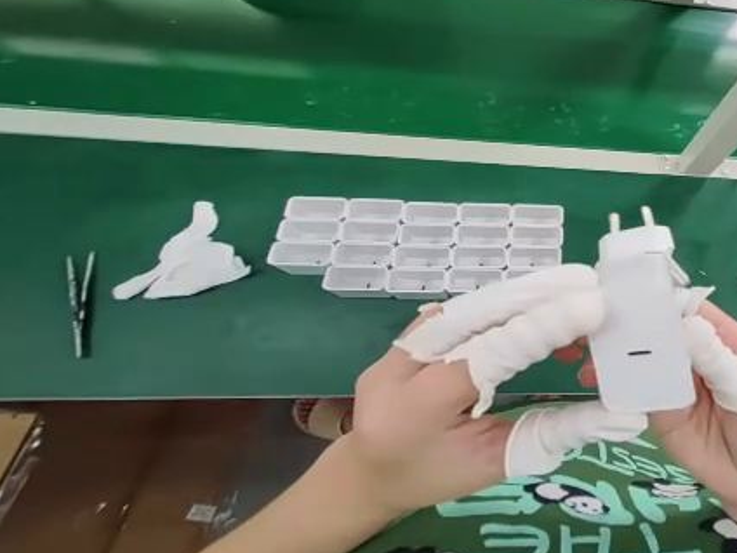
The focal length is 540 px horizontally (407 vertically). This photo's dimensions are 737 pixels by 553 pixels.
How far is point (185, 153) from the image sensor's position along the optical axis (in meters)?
0.722

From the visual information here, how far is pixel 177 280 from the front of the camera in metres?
0.717

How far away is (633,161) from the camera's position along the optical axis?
2.019 feet

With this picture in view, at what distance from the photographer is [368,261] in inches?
24.91

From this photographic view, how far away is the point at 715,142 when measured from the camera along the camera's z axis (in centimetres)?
51.1

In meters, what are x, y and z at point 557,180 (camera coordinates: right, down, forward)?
(0.207, -0.147, 0.628)

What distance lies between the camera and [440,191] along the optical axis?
0.658 metres

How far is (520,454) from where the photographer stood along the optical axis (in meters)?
0.199

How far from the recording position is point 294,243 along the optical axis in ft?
2.135

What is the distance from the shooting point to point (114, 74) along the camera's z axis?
0.925 meters
